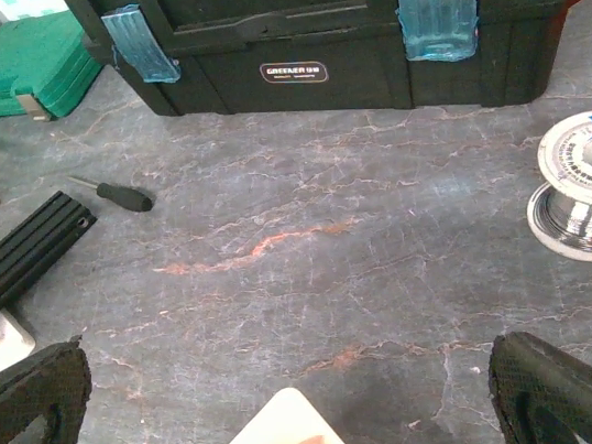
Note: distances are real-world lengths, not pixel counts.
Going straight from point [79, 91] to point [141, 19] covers 10.8 inches.
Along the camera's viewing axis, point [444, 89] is 13.5 inches out.
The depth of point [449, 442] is 9.3 inches.
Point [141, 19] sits 13.5 inches from the camera.
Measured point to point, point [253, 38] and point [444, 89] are 6.1 inches apart.
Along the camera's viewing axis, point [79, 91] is 22.1 inches out.
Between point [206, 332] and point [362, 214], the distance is 5.8 inches.
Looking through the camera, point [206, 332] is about 12.5 inches away.
